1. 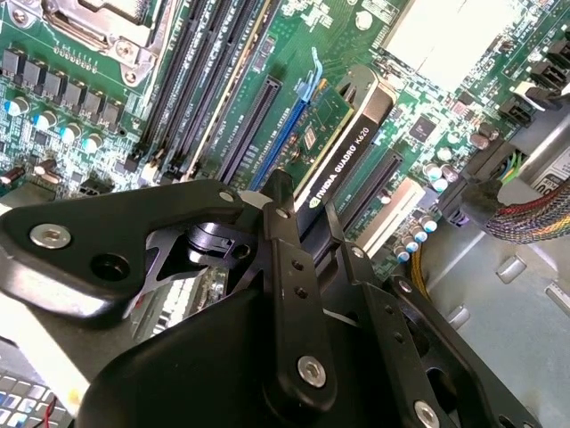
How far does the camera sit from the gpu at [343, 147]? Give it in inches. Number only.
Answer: 5.1
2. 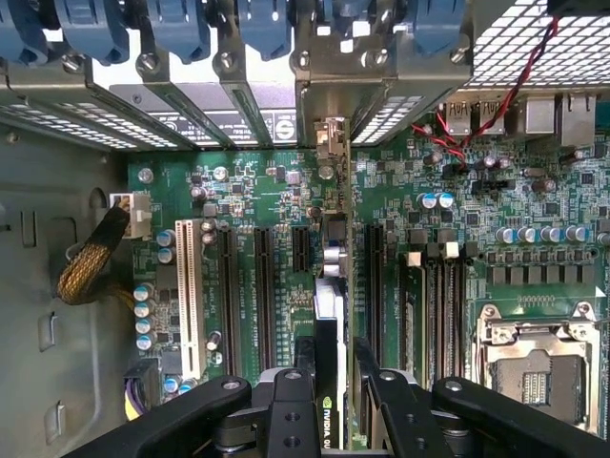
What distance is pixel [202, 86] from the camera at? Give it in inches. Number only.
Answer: 4.1
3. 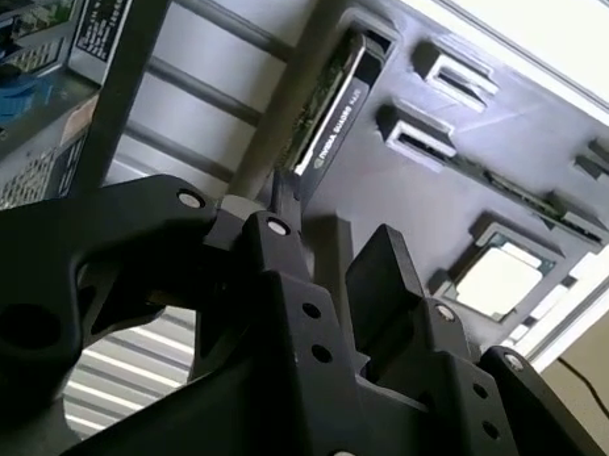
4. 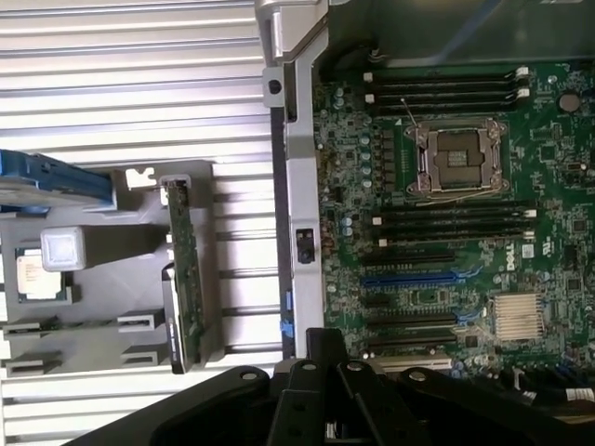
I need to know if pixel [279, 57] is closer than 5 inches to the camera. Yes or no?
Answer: no
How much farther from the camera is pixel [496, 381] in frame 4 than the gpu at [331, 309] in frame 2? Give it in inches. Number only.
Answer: 8.0
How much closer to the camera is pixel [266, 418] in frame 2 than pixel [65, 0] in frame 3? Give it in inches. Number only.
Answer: 4.8
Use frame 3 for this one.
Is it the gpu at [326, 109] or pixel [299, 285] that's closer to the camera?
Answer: pixel [299, 285]
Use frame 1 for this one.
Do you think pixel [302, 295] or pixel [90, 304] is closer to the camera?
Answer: pixel [90, 304]
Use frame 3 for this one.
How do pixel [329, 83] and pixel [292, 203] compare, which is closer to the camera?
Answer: pixel [292, 203]
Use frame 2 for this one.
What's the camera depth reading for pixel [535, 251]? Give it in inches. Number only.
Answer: 8.4
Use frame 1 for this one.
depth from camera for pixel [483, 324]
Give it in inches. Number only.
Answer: 7.0
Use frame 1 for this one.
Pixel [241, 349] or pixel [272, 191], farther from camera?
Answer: pixel [272, 191]
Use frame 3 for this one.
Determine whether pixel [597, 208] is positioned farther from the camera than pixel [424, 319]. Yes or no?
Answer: yes
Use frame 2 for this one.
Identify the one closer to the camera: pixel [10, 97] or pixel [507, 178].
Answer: pixel [10, 97]
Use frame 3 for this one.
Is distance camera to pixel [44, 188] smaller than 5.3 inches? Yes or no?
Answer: no
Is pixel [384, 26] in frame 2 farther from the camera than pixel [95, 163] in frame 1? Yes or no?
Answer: no
